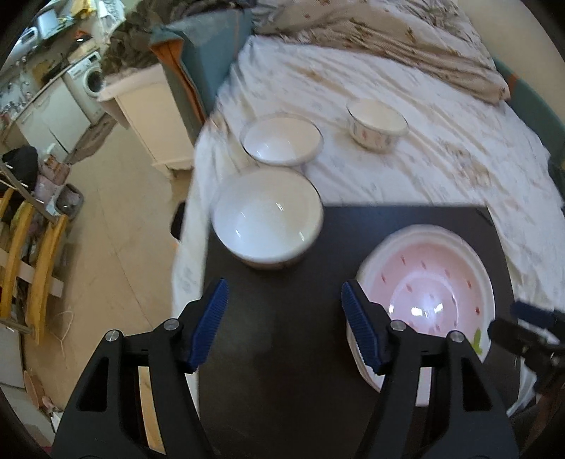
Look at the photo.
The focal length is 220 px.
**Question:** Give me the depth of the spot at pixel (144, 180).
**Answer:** 94.1 cm.

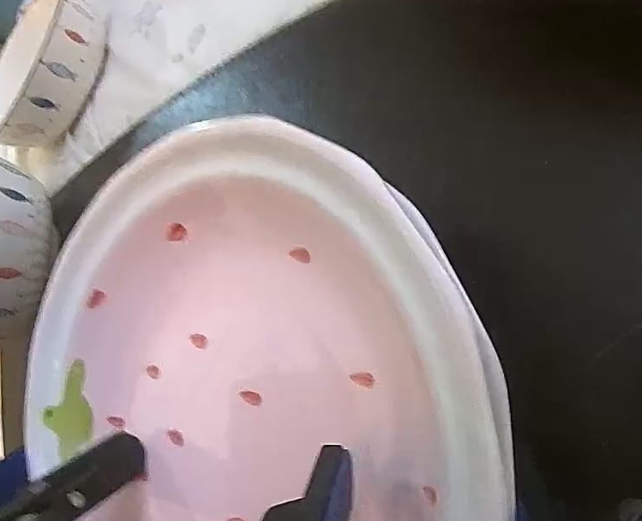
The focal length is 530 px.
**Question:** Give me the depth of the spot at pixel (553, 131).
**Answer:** 12.4 cm.

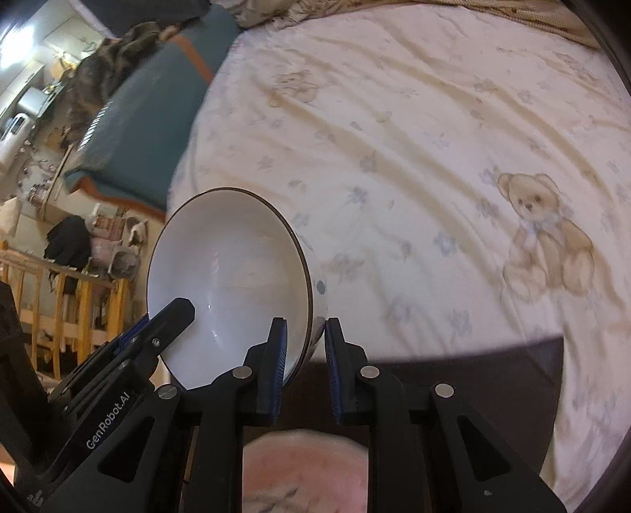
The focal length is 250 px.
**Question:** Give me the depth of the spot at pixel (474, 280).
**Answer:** 18.0 cm.

